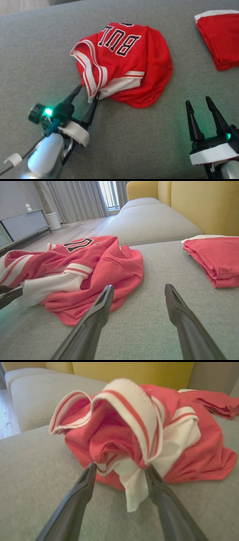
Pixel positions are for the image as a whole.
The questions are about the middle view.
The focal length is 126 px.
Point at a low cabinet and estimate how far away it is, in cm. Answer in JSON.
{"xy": [12, 227], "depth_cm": 181.4}
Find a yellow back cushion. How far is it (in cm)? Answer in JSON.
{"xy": [229, 201], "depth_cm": 44.3}
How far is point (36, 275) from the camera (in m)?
0.20
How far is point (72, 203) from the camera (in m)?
3.26
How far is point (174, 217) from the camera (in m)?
0.72
